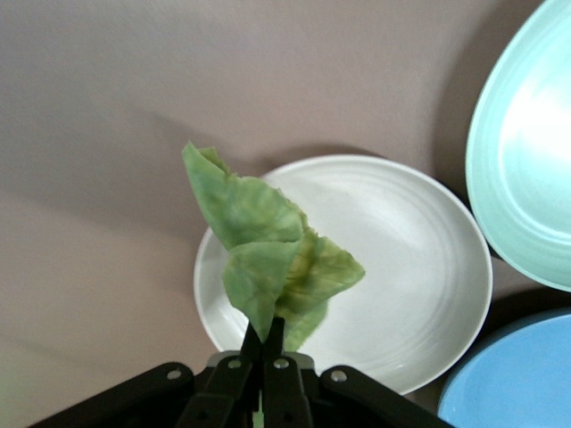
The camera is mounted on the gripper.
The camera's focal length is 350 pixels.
camera depth of the spot at (184, 20) ... 7.9 inches.
depth reading for the spot at (258, 301) ... 5.6 inches.
the spot at (357, 51) vs the spot at (509, 313) farther ... The spot at (509, 313).
